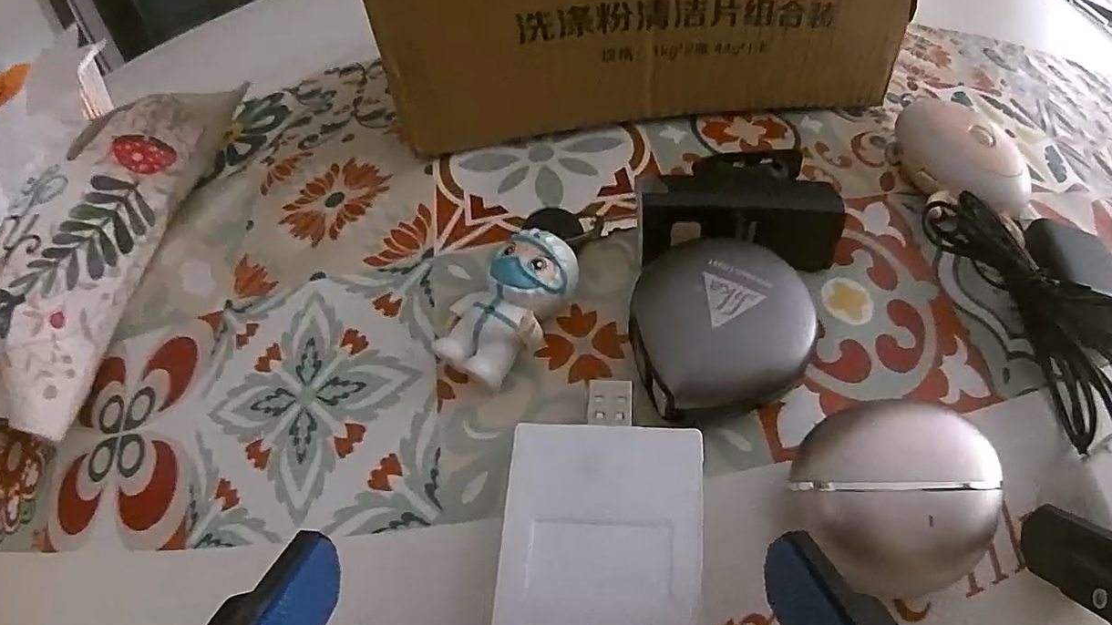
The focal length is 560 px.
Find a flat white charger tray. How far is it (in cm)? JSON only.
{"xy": [592, 589], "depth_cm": 12.2}
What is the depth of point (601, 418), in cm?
16.0
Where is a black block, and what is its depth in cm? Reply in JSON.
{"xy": [743, 212], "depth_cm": 16.4}
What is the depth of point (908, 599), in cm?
12.3
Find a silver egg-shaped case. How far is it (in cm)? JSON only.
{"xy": [898, 497], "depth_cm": 11.1}
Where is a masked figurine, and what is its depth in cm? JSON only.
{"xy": [513, 302], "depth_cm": 16.0}
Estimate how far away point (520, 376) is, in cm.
17.0
